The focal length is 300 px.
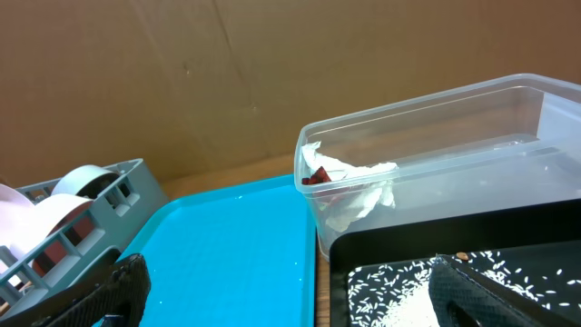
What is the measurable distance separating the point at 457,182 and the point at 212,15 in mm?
480

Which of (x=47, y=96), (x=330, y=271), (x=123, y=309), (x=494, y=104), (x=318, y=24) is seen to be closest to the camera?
(x=123, y=309)

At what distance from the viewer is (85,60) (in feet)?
1.943

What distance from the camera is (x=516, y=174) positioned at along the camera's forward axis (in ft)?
0.896

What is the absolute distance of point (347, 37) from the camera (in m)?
0.527

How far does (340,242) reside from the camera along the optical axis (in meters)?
0.304

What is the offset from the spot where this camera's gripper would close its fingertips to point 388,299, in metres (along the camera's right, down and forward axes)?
(0.093, 0.091, 0.176)

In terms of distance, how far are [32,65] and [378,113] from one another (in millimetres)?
704

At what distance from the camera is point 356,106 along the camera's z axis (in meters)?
0.584

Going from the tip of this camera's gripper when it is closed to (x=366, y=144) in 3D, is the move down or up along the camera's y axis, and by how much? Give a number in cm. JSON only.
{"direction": "up", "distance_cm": 6.1}

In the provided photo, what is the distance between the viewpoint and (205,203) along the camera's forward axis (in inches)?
21.46

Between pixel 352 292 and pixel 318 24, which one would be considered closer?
pixel 352 292

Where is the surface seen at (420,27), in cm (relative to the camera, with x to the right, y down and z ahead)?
(23.0, -23.3, 50.8)

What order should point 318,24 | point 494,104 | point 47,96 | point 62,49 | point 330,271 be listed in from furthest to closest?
point 47,96 → point 62,49 → point 318,24 → point 494,104 → point 330,271

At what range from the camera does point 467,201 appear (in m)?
0.291

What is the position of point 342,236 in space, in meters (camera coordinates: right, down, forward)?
(0.056, 0.076, 0.303)

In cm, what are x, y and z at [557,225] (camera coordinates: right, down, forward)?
(24.6, 5.8, 26.7)

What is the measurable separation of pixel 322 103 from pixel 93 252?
1.498ft

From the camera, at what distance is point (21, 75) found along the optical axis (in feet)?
2.057

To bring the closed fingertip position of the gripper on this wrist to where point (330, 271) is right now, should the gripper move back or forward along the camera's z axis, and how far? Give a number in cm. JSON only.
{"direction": "forward", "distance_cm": 18.2}

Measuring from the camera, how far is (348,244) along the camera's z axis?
0.307 metres

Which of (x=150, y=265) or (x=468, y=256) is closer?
(x=468, y=256)

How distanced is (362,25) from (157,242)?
50.3cm

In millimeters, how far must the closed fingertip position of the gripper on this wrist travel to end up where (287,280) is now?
250

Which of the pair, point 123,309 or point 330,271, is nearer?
point 123,309

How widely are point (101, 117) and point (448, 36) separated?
72.0cm

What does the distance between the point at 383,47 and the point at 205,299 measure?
0.490 m
